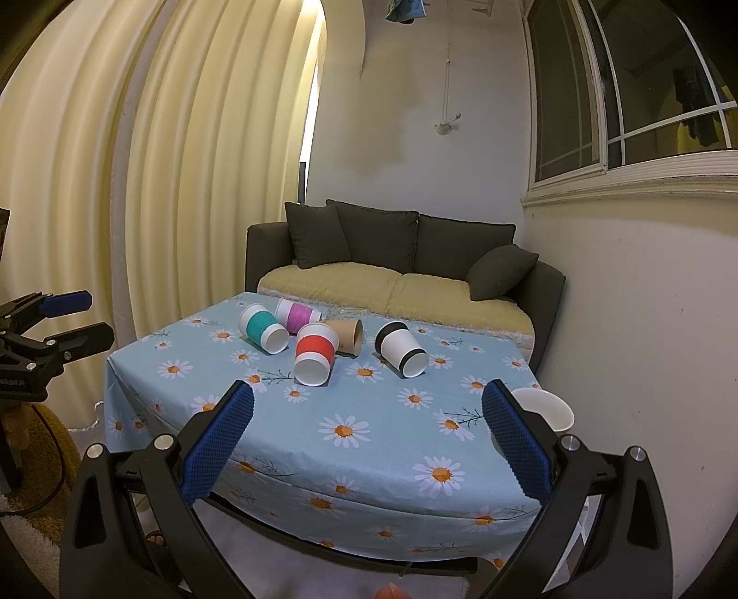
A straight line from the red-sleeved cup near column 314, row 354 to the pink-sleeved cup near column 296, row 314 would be 17.5 centimeters long.
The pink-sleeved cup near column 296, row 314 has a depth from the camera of 56.8 centimeters.
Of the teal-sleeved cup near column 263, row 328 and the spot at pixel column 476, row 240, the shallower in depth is the teal-sleeved cup near column 263, row 328.
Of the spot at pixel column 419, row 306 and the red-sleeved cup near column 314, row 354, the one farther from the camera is the spot at pixel column 419, row 306.
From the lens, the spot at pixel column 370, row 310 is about 106.4 centimeters away.
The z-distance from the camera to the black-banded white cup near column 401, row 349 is 47.8 centimeters.
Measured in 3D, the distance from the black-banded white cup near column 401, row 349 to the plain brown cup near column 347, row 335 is 10.1 centimeters.
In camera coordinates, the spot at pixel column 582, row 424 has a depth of 60.3 centimeters.
